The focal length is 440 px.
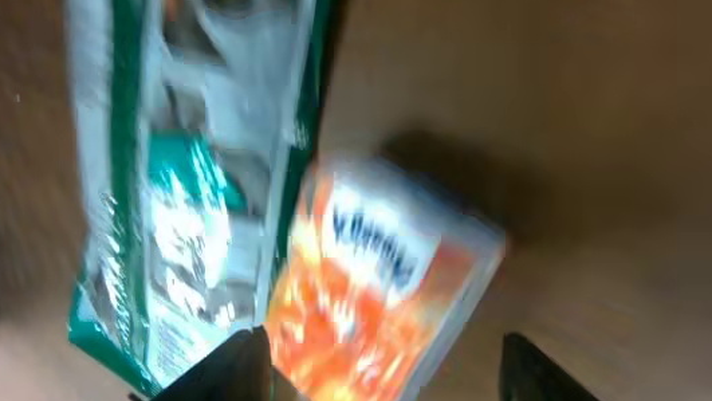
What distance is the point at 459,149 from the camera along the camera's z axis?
0.411 feet

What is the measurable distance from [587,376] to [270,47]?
0.134 meters

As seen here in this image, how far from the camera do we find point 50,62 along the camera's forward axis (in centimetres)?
24.5

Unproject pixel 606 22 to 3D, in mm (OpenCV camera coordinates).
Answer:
(59, -42, 99)

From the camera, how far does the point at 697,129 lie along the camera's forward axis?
9.4 centimetres

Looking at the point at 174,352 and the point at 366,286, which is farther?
the point at 174,352

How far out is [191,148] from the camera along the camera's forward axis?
0.519 ft

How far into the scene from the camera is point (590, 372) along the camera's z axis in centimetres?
11.7

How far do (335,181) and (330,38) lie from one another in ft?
0.175

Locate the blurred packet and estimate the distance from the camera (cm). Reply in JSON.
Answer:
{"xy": [377, 291], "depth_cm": 11.7}

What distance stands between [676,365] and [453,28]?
4.12 inches

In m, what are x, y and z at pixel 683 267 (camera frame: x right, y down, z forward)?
(0.079, 0.016, 0.100)

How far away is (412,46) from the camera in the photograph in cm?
12.7

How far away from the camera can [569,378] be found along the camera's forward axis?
7.1 cm

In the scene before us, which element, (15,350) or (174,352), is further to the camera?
(15,350)

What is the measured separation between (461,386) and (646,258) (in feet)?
0.229

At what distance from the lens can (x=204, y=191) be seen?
0.160 m

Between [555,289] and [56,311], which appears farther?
[56,311]
